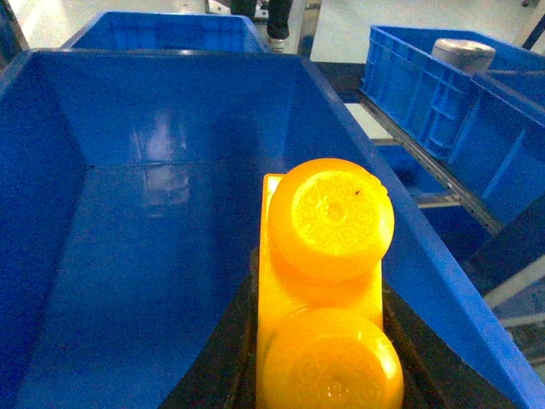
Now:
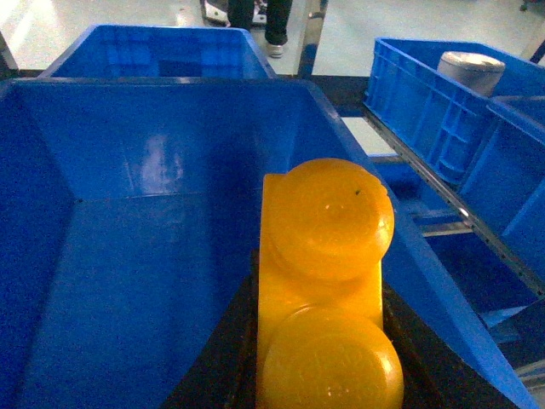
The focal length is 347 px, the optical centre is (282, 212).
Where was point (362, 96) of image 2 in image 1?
[358, 82]
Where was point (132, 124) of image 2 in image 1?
[140, 94]
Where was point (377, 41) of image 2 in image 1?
[373, 28]
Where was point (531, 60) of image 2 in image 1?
[523, 46]
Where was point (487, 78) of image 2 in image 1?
[479, 63]
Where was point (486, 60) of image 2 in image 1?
[478, 46]
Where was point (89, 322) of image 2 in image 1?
[102, 268]
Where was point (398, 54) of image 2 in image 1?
[392, 39]
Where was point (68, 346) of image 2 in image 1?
[83, 286]
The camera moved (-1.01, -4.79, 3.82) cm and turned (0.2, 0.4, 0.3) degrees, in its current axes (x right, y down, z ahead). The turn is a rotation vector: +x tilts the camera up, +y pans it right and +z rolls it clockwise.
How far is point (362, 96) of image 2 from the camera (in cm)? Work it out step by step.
Same point in image 1: (358, 82)
Lens distortion: small
With the camera's turn undone = (358, 82) rotated by (-0.2, -0.4, -0.3) degrees = (355, 83)
Shift in y = 83 − 96 = -13 px
Pixels from centre = 83 − 212 = -129 px
Depth = (focal length × move down − pixels from centre × move ahead) / shift = (347 × (-4.79) − (-129) × 3.82) / (-13) = (-1662.13 − (-492.78)) / (-13) = -1169.35 / (-13) = 89.9 cm
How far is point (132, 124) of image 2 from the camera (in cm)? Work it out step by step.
Same point in image 1: (140, 94)
Lens distortion: small
With the camera's turn undone = (140, 94) rotated by (-0.2, -0.4, -0.3) degrees = (137, 96)
Shift in y = 96 − 124 = -28 px
Pixels from centre = 96 − 212 = -116 px
Depth = (focal length × move down − pixels from centre × move ahead) / shift = (347 × (-4.79) − (-116) × 3.82) / (-28) = (-1662.13 − (-443.12)) / (-28) = -1219.01 / (-28) = 43.5 cm
